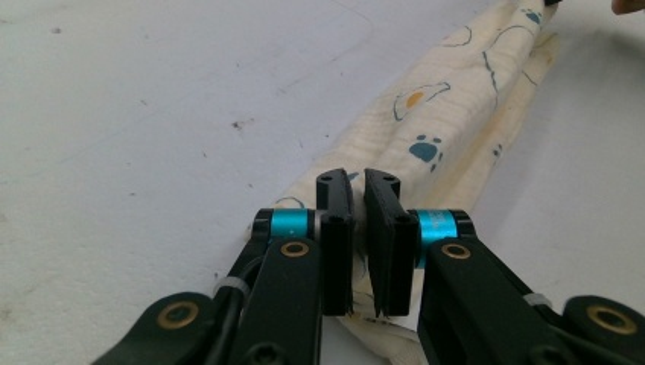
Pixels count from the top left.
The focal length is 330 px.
> How far away from the viewer does point (606,73) sit?
about 10.8 inches
> I'm trying to figure out if point (92,347) or point (607,227) is closer to the camera. Which?
point (92,347)
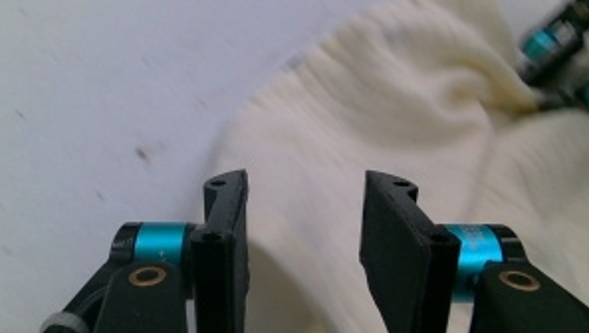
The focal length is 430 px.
> How far away from the viewer does point (437,274) sit?
about 2.9 inches
> I'm trying to figure out if point (586,258) or point (385,185) is closer to the camera. Which?
point (385,185)
